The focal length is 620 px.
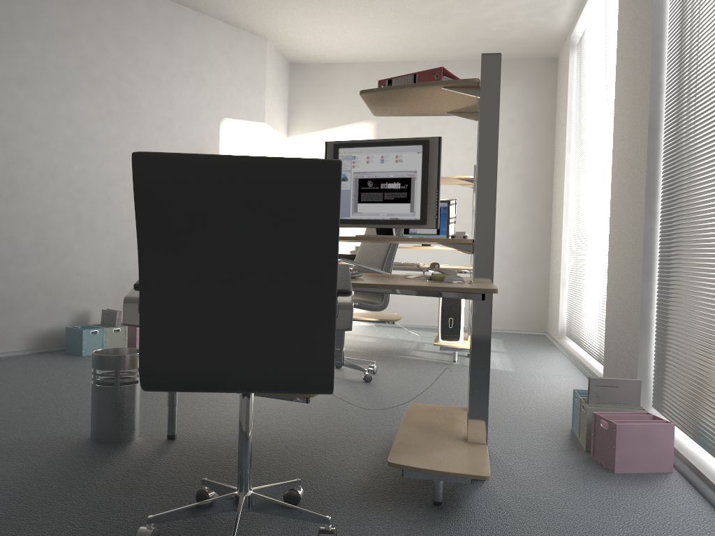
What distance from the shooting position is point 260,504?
178 cm

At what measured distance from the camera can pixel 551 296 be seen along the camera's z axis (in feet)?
21.5

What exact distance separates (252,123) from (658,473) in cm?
501

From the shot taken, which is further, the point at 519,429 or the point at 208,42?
the point at 208,42

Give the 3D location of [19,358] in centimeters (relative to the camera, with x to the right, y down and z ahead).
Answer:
(-240, 64, 440)

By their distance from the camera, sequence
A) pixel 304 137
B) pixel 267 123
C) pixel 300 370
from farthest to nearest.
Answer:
pixel 304 137 > pixel 267 123 > pixel 300 370

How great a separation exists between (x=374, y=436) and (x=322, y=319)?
1.40 metres

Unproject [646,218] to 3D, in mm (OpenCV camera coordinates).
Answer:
(1478, -251, 3163)

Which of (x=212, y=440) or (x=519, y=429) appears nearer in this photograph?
(x=212, y=440)

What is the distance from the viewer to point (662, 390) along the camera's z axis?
301 cm

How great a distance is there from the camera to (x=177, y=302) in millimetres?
1525

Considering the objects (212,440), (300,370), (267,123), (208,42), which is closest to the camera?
(300,370)

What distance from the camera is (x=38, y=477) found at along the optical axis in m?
2.18

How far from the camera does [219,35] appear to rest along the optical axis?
5.90 meters

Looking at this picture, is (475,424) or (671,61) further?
(671,61)

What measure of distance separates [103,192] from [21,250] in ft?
2.62

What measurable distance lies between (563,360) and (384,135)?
10.8ft

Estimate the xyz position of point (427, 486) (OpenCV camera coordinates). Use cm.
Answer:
(25, 78, 221)

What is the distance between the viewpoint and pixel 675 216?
9.53 ft

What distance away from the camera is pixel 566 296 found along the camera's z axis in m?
5.92

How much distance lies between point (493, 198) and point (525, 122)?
4.86 metres

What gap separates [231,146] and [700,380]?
472 centimetres

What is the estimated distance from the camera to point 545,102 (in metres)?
6.69
